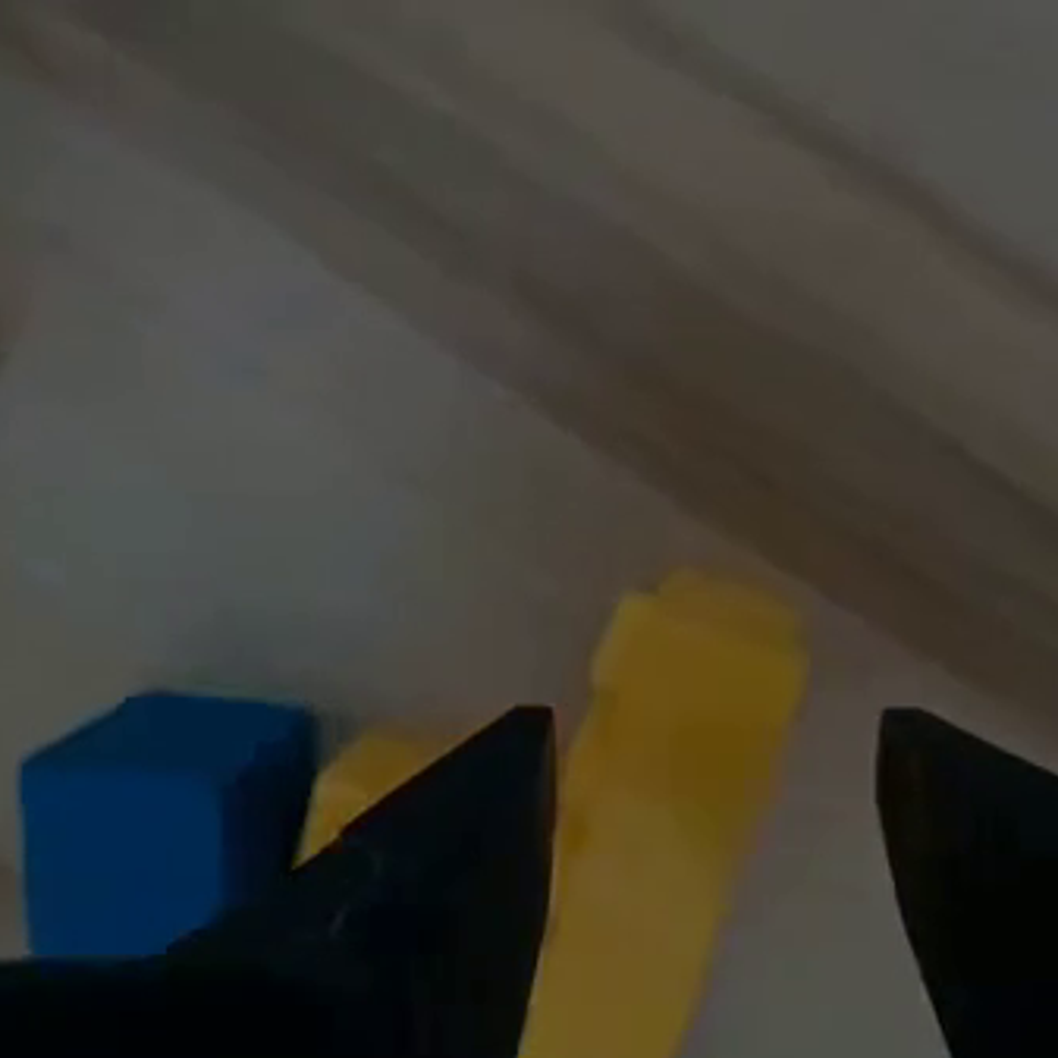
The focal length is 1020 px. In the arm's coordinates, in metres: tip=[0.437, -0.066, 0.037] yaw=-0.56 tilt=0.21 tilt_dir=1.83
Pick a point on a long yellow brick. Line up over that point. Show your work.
Long yellow brick: pixel (673, 802)
Going straight down, the gripper lands at: (733, 712)
Gap right in the picture ~ -0.007 m
Gap up in the picture ~ -0.011 m
Picture right, in the arm's axes = (cos(yaw), sin(yaw)) = (cos(-0.56), sin(-0.56)) = (0.847, -0.531)
Picture up, in the arm's axes = (-sin(yaw), cos(yaw)) = (0.531, 0.847)
Move = gap right * picture right + gap up * picture up = -0.007 * (0.847, -0.531) + (-0.011) * (0.531, 0.847) = (-0.012, -0.006) m
New position = tip + move = (0.437, -0.066) + (-0.012, -0.006) = (0.425, -0.072) m
Distance to move = sqrt((-0.012)**2 + (-0.006)**2) = 0.013 m
Already lined up (within 0.02 m)? 0.013 < 0.02, so yes
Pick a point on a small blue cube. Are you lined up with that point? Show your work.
Small blue cube: pixel (167, 811)
Going straight down, the gripper lands at: (733, 712)
Gap right in the picture ~ -0.073 m
Gap up in the picture ~ -0.019 m
Picture right, in the arm's axes = (cos(yaw), sin(yaw)) = (cos(-0.56), sin(-0.56)) = (0.847, -0.531)
Picture up, in the arm's axes = (-sin(yaw), cos(yaw)) = (0.531, 0.847)
Move = gap right * picture right + gap up * picture up = -0.073 * (0.847, -0.531) + (-0.019) * (0.531, 0.847) = (-0.072, 0.023) m
New position = tip + move = (0.437, -0.066) + (-0.072, 0.023) = (0.365, -0.043) m
Distance to move = sqrt((-0.072)**2 + 0.023**2) = 0.076 m
Lined up (within 0.02 m)? 0.076 >= 0.02, so no
